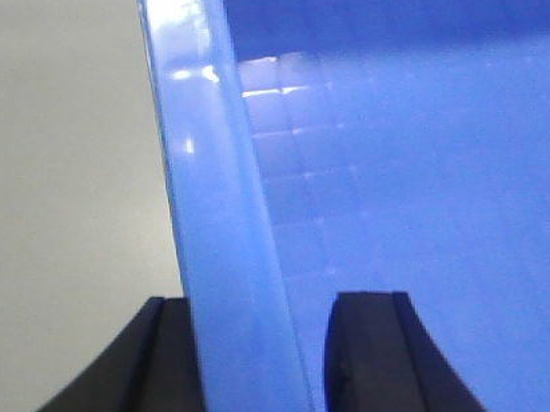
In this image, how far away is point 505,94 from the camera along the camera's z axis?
0.301 metres

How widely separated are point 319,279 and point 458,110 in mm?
97

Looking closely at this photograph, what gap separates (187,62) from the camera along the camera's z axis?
0.382 ft

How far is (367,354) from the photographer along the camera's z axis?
0.091m

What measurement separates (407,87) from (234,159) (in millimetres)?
194

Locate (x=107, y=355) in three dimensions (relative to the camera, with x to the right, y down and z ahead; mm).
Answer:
(-23, 20, 92)

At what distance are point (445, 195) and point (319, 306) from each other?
0.234 feet

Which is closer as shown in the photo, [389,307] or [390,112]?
[389,307]

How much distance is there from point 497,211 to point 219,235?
7.60 inches

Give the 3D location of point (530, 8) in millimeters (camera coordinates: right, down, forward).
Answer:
(125, -97, 320)

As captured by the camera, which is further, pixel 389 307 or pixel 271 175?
pixel 271 175

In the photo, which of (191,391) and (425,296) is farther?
(425,296)

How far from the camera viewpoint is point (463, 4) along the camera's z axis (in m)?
0.314

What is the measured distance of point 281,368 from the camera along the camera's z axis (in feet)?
0.319

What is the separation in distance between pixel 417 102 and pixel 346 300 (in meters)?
0.198

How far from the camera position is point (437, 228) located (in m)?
0.273

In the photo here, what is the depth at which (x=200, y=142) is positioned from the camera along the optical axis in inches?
4.28

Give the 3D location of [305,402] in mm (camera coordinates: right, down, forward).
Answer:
(4, 28, 99)

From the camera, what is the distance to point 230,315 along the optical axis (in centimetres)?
10.0

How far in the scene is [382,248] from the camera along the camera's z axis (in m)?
0.268

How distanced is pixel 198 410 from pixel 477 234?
20.7cm
